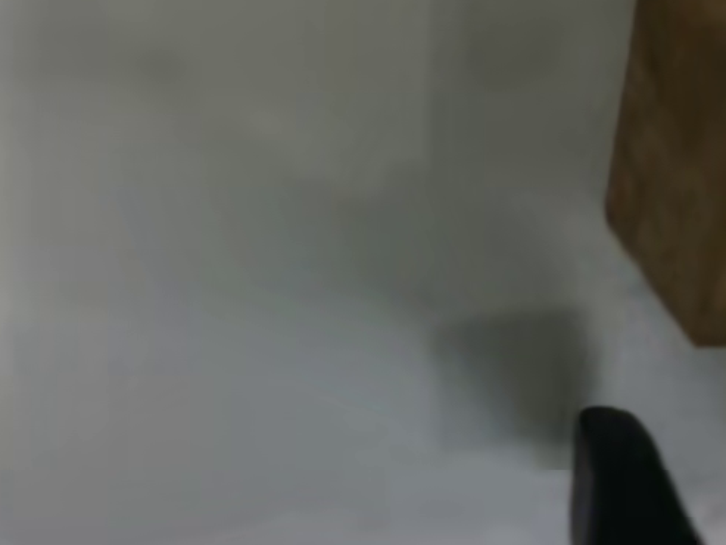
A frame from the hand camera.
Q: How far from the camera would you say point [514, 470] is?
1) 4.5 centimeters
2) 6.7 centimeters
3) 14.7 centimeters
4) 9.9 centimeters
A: 3) 14.7 centimeters
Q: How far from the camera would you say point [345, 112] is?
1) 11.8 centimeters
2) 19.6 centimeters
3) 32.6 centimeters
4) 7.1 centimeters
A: 1) 11.8 centimeters
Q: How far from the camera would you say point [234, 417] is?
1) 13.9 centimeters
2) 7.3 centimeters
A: 1) 13.9 centimeters
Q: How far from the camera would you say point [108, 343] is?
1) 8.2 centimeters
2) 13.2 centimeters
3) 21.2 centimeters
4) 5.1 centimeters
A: 2) 13.2 centimeters
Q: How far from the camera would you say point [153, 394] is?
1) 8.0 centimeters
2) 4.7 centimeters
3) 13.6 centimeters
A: 3) 13.6 centimeters
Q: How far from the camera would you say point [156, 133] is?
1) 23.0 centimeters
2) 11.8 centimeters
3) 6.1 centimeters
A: 2) 11.8 centimeters
